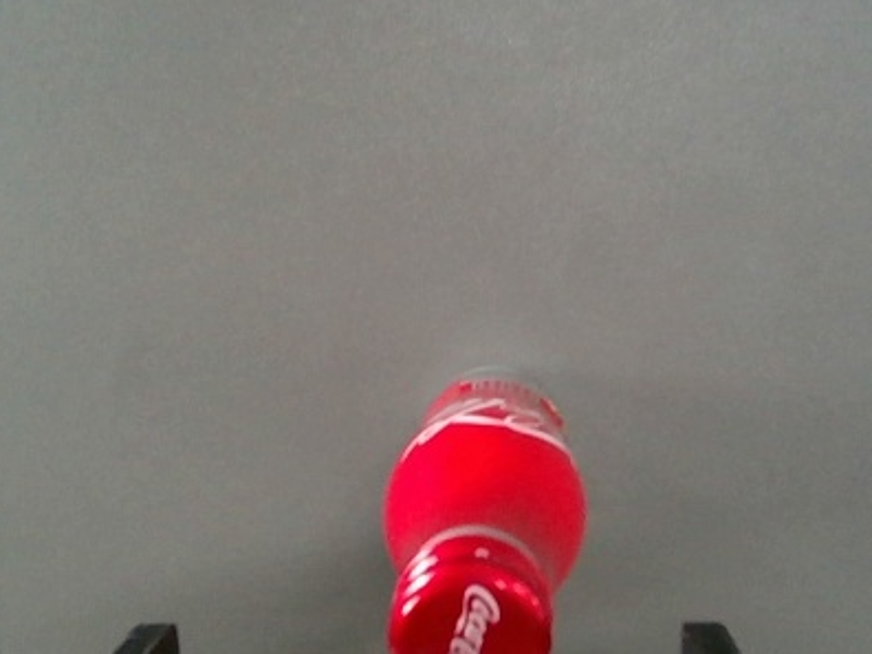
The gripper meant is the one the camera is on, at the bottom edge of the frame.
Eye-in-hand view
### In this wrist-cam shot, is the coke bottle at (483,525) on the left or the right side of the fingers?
right

